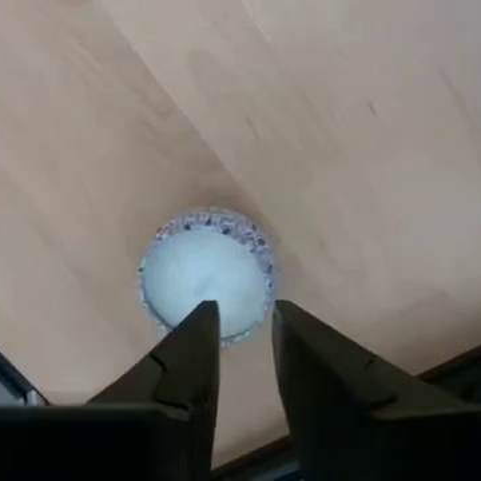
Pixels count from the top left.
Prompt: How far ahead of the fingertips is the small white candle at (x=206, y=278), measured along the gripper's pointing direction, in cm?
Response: 7.4 cm ahead.

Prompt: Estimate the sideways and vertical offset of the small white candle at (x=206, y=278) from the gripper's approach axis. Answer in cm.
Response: Move 0.8 cm to the left and 2.5 cm down.

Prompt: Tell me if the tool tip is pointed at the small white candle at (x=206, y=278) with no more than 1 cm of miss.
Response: No

